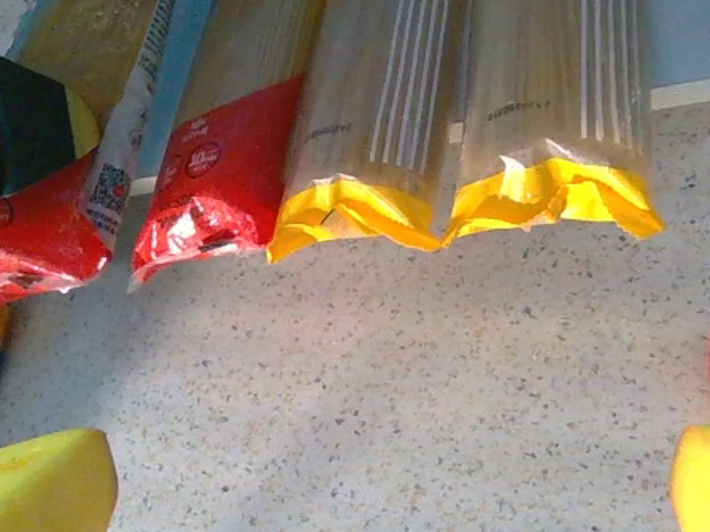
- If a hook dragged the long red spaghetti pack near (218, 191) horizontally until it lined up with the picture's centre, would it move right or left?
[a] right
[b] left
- [a] right
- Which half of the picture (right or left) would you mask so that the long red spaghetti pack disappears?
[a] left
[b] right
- [a] left
